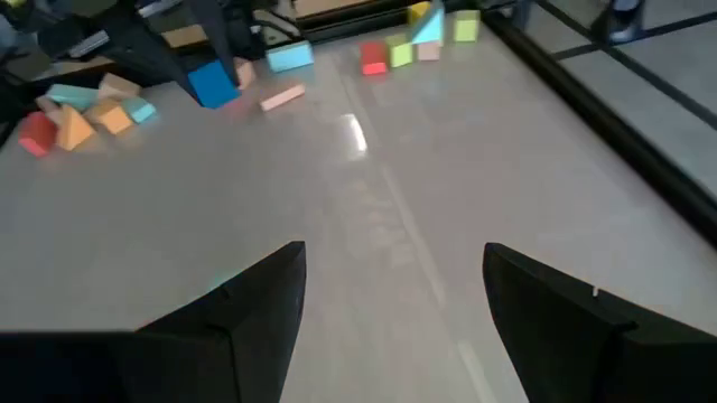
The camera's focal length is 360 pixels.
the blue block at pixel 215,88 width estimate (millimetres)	29
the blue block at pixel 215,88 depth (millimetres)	304
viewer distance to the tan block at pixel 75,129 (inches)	18.7
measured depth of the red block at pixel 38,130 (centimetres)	47.6
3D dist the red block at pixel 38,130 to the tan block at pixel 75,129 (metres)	0.050
